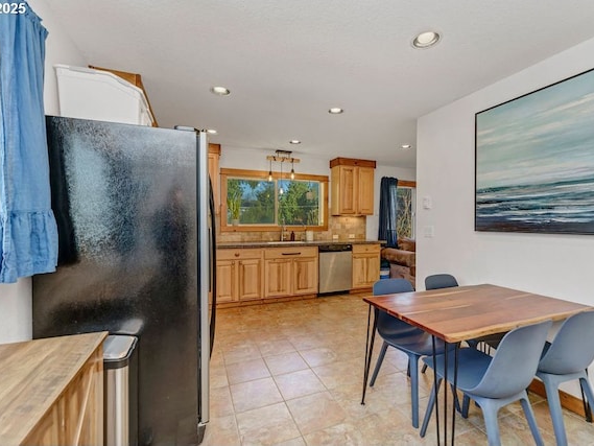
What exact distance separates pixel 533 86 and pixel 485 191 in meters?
0.82

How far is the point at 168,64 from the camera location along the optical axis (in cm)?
217

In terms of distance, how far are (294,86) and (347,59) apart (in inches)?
23.2

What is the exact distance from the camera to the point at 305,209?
528 centimetres

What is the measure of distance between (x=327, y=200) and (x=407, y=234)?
2.16m

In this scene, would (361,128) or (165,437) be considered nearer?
(165,437)

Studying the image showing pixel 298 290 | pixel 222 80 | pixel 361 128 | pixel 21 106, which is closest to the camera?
pixel 21 106

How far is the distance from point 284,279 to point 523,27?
372cm

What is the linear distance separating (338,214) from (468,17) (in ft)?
12.4

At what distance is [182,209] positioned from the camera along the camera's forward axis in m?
1.50

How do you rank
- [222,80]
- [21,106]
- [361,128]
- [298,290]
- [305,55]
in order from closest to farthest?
[21,106]
[305,55]
[222,80]
[361,128]
[298,290]

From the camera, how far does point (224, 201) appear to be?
4619 millimetres

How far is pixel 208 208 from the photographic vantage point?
162cm

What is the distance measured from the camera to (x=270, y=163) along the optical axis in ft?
16.2

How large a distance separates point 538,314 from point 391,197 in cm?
413

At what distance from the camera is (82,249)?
54.6 inches

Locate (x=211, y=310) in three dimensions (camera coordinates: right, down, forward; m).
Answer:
(-0.53, 0.55, 1.82)

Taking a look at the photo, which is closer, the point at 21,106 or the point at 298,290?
the point at 21,106

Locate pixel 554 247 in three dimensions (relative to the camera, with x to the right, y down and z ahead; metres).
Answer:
(1.80, 0.17, 1.91)

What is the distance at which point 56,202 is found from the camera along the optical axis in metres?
1.36

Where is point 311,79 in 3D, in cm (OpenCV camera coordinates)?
(13, -117, 234)

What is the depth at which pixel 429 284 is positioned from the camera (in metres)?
2.41

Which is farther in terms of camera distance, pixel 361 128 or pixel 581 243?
pixel 361 128
